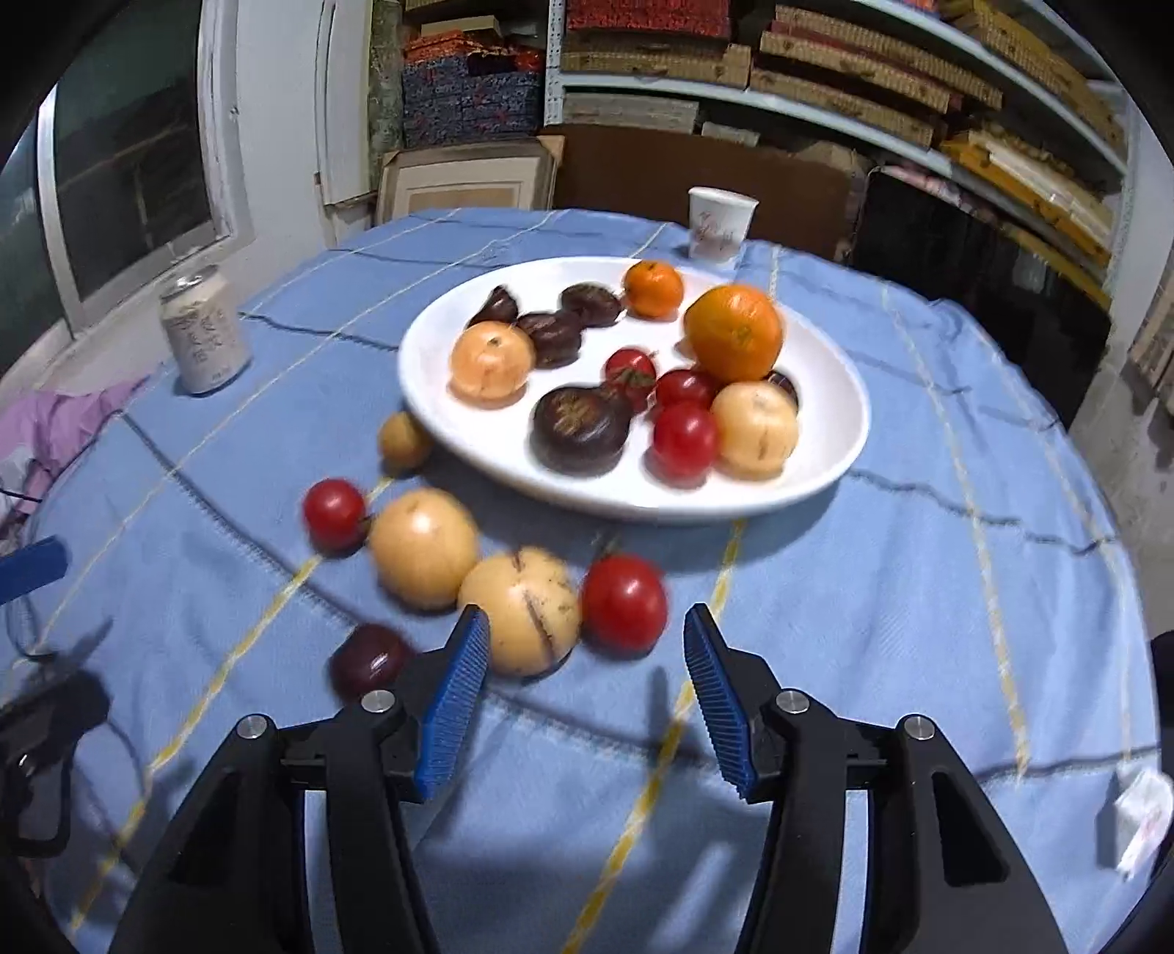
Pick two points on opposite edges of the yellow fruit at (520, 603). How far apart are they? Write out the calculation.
Real span ≈ 4.0 cm
Opposite edges: (494, 555), (556, 668)
Apparent span = sqrt((556 - 494)^2 + (668 - 555)^2) = 129 px
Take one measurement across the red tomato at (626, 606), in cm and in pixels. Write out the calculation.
Real span ≈ 2.8 cm
Opposite edges: (580, 606), (668, 606)
Apparent span = 668 - 580 = 88 px
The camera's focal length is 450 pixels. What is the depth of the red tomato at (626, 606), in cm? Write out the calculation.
Depth = focal length * real span / apparent span = 450 * 2.8 / 88 = 14.3 cm
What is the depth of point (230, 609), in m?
0.14
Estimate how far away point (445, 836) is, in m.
0.10
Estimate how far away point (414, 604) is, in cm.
14.9
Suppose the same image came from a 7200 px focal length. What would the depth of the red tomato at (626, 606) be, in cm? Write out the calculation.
Depth = focal length * real span / apparent span = 7200 * 2.8 / 88 = 229.1 cm
